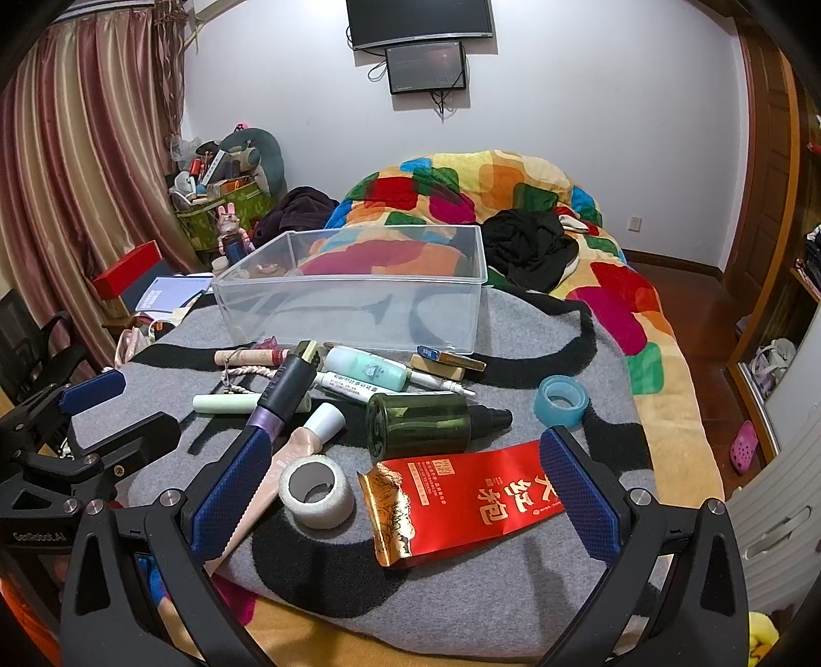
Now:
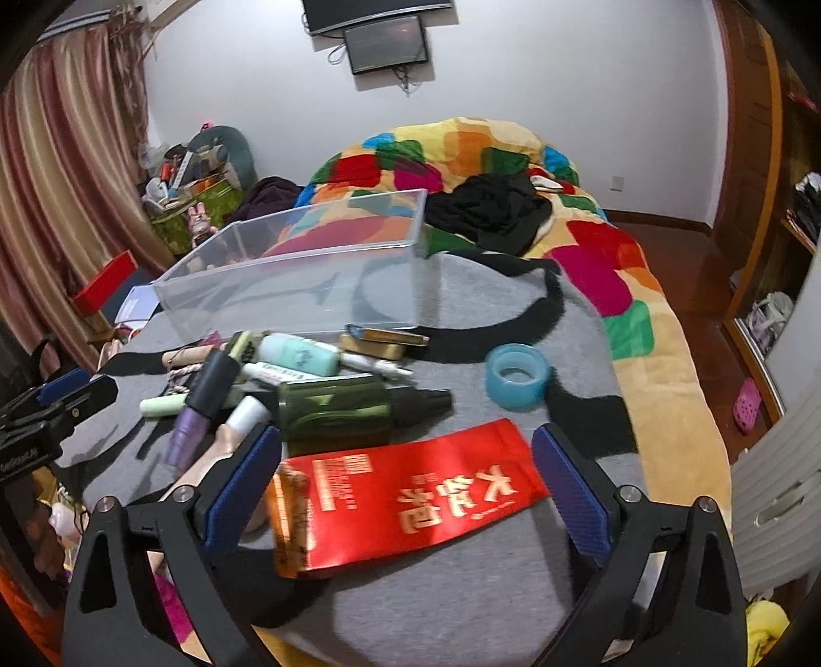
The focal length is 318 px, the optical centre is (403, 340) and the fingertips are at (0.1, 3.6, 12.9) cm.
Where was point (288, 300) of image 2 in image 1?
[344, 315]
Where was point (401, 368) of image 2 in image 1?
[465, 389]
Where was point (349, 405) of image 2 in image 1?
[434, 417]
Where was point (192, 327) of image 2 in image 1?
[244, 329]
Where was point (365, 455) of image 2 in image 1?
[448, 460]
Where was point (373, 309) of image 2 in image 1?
[431, 333]
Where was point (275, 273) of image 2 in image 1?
[328, 287]
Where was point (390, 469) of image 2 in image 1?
[468, 472]
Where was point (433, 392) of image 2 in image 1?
[497, 411]
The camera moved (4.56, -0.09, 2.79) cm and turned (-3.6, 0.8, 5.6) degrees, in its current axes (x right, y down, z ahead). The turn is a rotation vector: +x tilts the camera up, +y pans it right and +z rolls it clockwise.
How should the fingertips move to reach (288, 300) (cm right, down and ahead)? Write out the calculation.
Same point in image 1: (344, 315)
Lens distortion: too large to triangulate
Depth by eye ~ 23.7 cm
Right of the camera ~ -9.0 cm
Down from the camera ~ -3.2 cm
From the fingertips = (right, down, depth) - fingertips = (-9.0, -3.2, 23.7) - (0.1, 3.6, 12.9) = (-9.1, -6.8, 10.8) cm
Between the fingers? no
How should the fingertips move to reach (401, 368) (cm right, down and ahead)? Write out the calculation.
Same point in image 1: (465, 389)
Lens distortion: small
With the camera's turn undone = (465, 389) rotated by (3.6, -0.8, -5.6) degrees = (463, 363)
Disparity in x = 463 - 401 = 62 px
Pixels from centre = 463 - 403 = 60 px
Depth = (focal length * move right - pixels from centre * move ahead) / disparity = (318 * 4.56 - 60 * 2.79) / 62 = (1450.08 - 167.4) / 62 = 1282.68 / 62 = 20.7 cm
Right of the camera = (x - centre x) * depth / focal length = (401 - 403) * 20.7 / 318 = -0.1 cm
Down from the camera = (y - centre y) * depth / focal length = (368 - 340) * 20.7 / 318 = 1.8 cm
From the fingertips = (right, down, depth) - fingertips = (-0.1, 1.8, 20.7) - (0.1, 3.6, 12.9) = (-0.2, -1.8, 7.8) cm
Between the fingers? no
